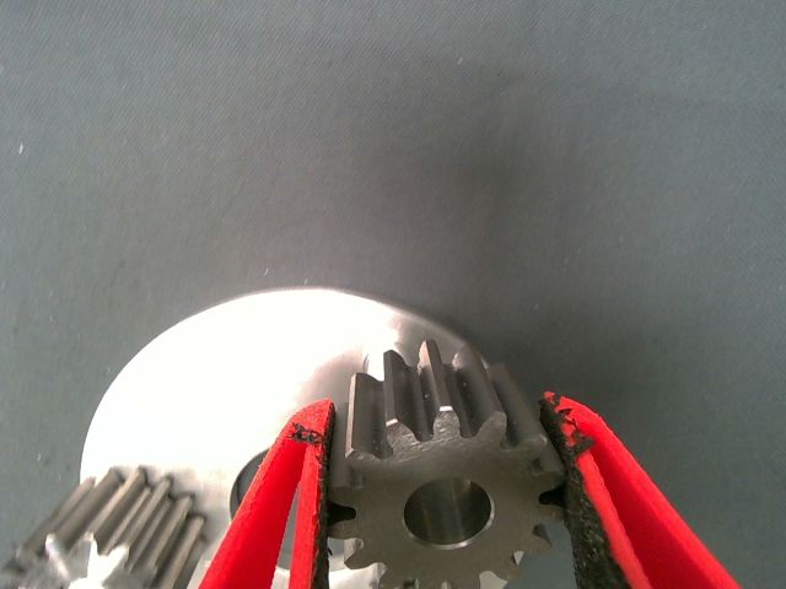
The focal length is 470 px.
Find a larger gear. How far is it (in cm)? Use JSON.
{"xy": [446, 463], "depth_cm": 7.7}
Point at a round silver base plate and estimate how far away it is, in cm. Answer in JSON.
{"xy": [205, 398], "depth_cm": 13.5}
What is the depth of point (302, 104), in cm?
12.4
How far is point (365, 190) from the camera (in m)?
0.130
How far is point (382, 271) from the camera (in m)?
0.136
